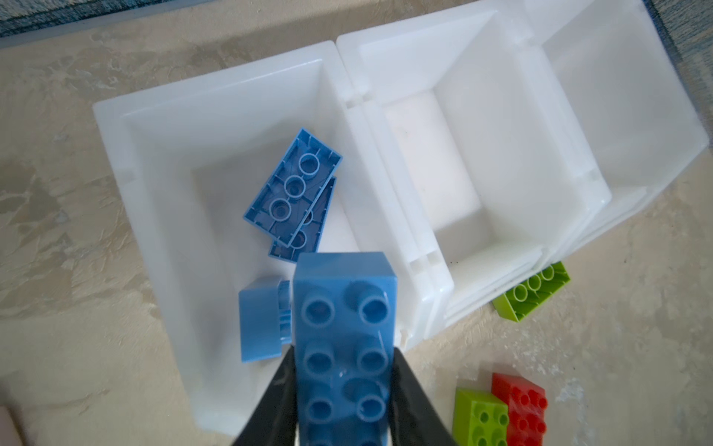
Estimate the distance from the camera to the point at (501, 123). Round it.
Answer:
The point at (501, 123) sits about 18 cm away.
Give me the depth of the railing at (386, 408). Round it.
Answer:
I can't answer that: there isn't a railing in the photo.
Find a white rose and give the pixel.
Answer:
I can't tell, because I don't see any white rose.
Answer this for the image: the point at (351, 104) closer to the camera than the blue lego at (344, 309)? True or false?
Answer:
False.
